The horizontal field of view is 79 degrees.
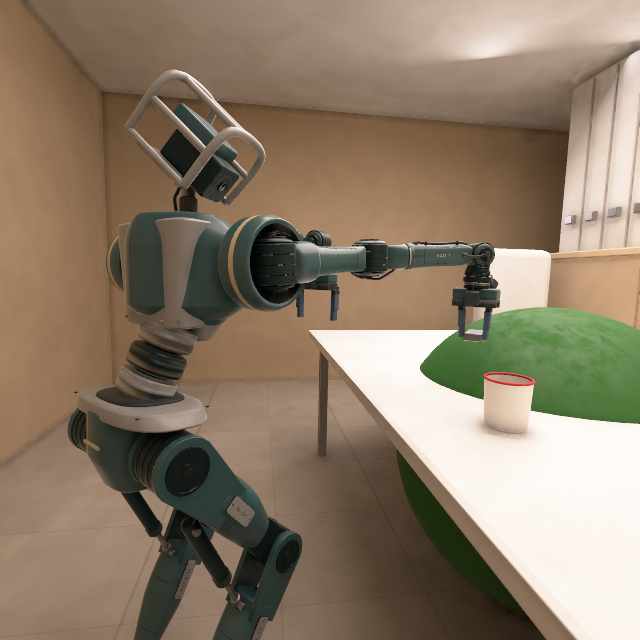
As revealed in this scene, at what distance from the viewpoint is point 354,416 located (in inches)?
120.58

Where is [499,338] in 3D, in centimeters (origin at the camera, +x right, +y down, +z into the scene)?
(54.1, 5.6, 117.7)

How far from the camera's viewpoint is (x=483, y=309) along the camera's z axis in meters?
2.864

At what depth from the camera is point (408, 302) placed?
4.165 meters

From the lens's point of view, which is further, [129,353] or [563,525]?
[129,353]

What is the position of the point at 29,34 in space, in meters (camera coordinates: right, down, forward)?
(-1.801, -1.770, 2.419)

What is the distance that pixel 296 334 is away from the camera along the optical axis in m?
4.024

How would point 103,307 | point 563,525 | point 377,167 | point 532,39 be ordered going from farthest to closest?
point 377,167 > point 103,307 > point 532,39 > point 563,525

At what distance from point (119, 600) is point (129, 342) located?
9.343 feet

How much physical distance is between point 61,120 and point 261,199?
1.658 m

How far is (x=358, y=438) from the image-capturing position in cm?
264.6

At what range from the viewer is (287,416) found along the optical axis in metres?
3.031

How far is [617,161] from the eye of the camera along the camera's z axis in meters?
2.764

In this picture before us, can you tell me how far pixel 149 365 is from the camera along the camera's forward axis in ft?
2.417

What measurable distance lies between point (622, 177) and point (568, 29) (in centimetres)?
103.6

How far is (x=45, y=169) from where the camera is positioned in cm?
260.6

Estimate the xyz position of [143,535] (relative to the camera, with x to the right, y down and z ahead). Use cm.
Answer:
(-73.4, 89.6, 162.2)

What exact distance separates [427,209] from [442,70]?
1.319 m

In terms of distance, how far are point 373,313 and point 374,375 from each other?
2.849m

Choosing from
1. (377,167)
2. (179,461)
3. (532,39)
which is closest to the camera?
(179,461)

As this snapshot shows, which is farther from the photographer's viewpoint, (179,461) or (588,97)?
(588,97)

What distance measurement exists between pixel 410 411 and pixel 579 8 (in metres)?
2.804

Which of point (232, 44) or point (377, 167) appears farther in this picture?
point (377, 167)
